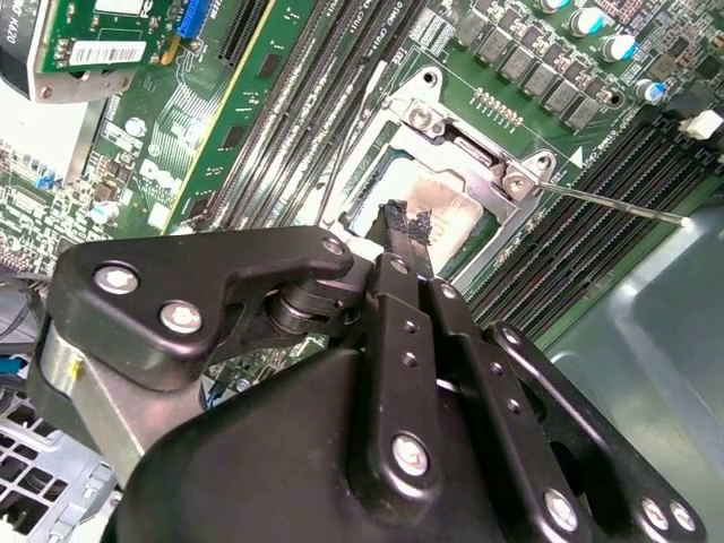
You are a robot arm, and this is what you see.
**Estimate the distance between the camera and point (598, 22).
A) 7.9cm
B) 14.8cm**
B)

**Estimate the distance between the camera and point (586, 450).
A) 6.5cm
B) 9.5cm
C) 4.4cm
D) 14.0cm**
B)

**Estimate the distance between the camera and point (264, 77).
A) 25.6cm
B) 16.0cm**
B)

**Estimate the distance between the camera and point (548, 120).
A) 29.8cm
B) 17.1cm**
B)

**Estimate the distance between the camera and point (407, 351).
A) 5.2cm
B) 8.5cm**
B)

**Estimate the distance between the camera and point (45, 130).
A) 4.5cm
B) 18.5cm
C) 9.1cm
D) 2.2cm**
B)

**What's the distance from my viewpoint to point (712, 338)?
A) 116.7cm
B) 59.0cm
C) 15.1cm
D) 29.8cm**
C)

**Can you measure point (264, 77) to point (407, 351)?
A) 12.1cm
B) 5.9cm**
A)

